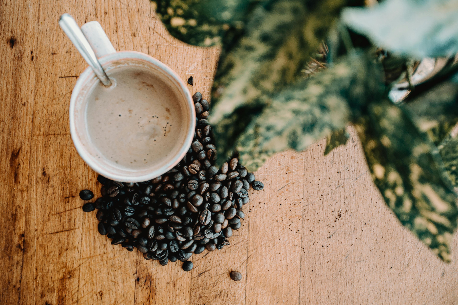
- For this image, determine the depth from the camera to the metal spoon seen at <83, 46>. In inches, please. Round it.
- 8 inches.
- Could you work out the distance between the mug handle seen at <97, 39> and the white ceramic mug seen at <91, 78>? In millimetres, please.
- 27 millimetres.
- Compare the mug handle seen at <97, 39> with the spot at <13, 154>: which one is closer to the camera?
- The mug handle seen at <97, 39>.
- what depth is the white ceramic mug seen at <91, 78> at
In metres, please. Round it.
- 0.22 metres.
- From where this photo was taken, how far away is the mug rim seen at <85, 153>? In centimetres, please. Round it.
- 21 centimetres.
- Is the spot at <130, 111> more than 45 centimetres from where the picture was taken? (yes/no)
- No.
